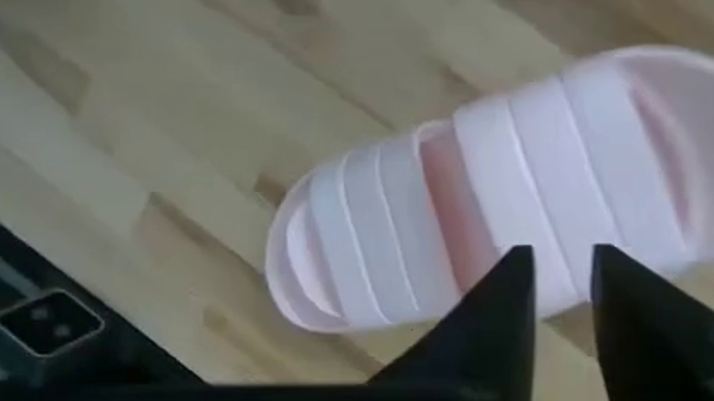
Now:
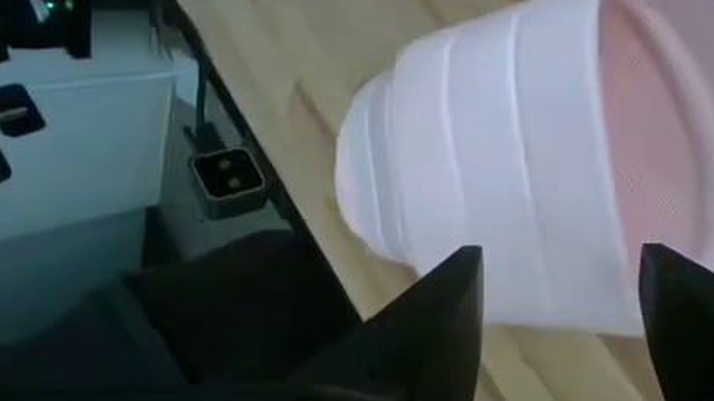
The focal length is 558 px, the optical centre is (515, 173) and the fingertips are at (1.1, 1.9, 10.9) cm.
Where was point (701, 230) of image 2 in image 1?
[681, 206]
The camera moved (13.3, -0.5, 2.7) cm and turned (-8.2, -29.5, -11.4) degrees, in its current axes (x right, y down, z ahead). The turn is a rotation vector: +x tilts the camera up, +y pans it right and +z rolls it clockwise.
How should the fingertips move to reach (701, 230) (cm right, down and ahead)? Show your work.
In image 1: (681, 206)
Lens distortion: small
Without the rotation = (681, 206) rotated by (8.2, 29.5, 11.4) degrees = (1084, 202)
Parallax in x = 1084 − 701 = 383 px
Pixels from centre = 1084 − 515 = 569 px
Depth = (focal length × move right − pixels from centre × move ahead) / parallax = (558 × 13.3 − 569 × 2.7) / 383 = (7421.4 − 1536.3) / 383 = 5885.1 / 383 = 15.4 cm
Right of the camera = (x − centre x) × depth / focal length = (701 − 515) × 15.4 / 558 = 5.1 cm
Down from the camera = (y − centre y) × depth / focal length = (230 − 173) × 15.4 / 558 = 1.6 cm
Offset = (right, down, depth) − fingertips = (5.1, 1.6, 15.4) − (1.1, 1.9, 10.9) = (4.0, -0.3, 4.5) cm
Would closing now pinch that exact spot? no
